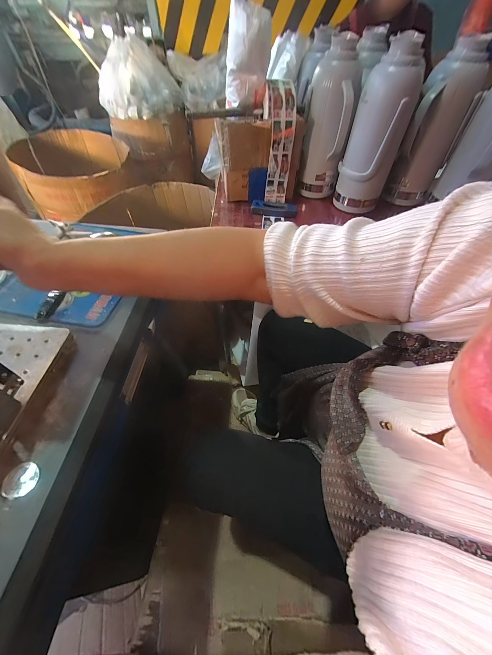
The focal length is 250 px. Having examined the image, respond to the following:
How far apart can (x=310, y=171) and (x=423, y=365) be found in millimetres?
780

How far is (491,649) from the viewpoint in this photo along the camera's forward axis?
11.1 cm

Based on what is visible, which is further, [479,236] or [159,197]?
[159,197]

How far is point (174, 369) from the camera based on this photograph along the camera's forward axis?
963 millimetres

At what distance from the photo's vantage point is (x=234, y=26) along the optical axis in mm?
591

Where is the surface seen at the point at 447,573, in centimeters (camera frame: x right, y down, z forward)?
(11.3, 13.8, 13.9)

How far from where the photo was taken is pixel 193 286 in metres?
0.291

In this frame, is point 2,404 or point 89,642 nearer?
point 2,404

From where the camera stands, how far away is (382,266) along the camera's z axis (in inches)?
8.32

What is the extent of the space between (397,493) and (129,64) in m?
2.649

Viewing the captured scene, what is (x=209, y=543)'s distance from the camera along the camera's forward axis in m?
0.701

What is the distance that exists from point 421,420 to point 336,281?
0.144 metres

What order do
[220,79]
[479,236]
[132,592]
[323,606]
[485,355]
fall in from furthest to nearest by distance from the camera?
[220,79]
[132,592]
[323,606]
[479,236]
[485,355]

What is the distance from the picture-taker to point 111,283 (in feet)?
0.876

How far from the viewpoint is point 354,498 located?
0.255 metres

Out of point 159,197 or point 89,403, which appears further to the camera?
point 159,197

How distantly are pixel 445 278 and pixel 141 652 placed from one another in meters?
0.946

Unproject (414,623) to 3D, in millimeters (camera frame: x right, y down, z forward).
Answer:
(93, 164, 137)

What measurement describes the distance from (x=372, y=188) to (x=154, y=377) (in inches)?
37.40

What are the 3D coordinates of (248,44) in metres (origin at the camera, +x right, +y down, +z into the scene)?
(0.006, -0.659, 0.574)

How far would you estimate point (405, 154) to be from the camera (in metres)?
0.732

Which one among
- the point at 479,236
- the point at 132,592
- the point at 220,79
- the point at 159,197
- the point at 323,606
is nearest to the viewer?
the point at 479,236

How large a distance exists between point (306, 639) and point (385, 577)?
1.727ft
